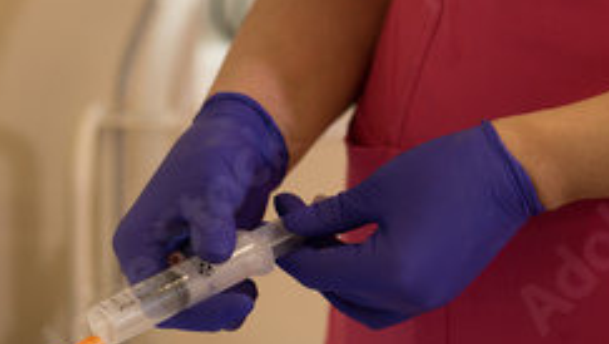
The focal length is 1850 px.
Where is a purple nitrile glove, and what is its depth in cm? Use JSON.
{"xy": [412, 227], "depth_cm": 91.4}
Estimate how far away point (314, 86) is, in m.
1.046
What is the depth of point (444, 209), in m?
0.905
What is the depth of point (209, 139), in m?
0.990
